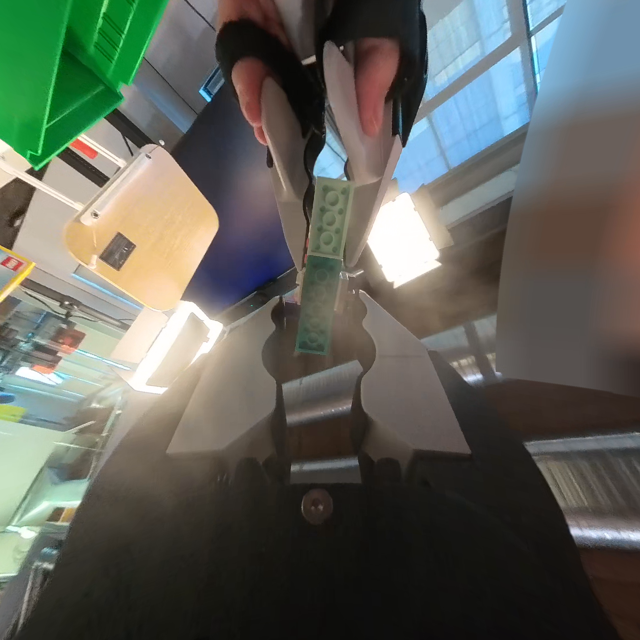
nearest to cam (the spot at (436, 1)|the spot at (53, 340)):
the spot at (436, 1)
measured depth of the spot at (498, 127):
2.5 meters
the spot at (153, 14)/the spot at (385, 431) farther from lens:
the spot at (153, 14)
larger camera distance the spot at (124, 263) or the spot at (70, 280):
the spot at (70, 280)
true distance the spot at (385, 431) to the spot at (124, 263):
0.6 meters
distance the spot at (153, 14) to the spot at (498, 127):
3.2 meters
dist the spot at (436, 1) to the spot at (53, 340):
6.6 meters
